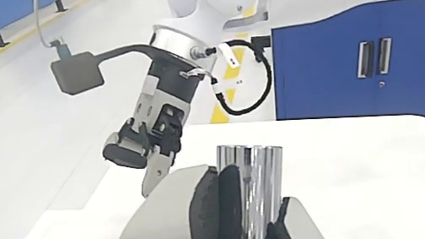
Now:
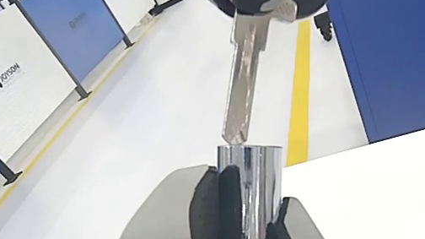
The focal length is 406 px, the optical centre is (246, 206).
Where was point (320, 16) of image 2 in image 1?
[255, 37]
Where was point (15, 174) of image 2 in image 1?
out of view
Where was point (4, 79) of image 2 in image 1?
out of view
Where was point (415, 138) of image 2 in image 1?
[316, 123]
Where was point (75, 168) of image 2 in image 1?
out of view
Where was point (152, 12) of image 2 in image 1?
out of view
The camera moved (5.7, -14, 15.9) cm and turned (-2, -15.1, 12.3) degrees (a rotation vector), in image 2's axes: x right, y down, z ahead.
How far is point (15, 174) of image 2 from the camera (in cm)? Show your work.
Match in image 1: out of view, so can't triangulate
Estimated depth ≈ 337.8 cm
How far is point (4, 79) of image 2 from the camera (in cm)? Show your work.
Match in image 1: out of view, so can't triangulate
Estimated depth ≈ 349.8 cm
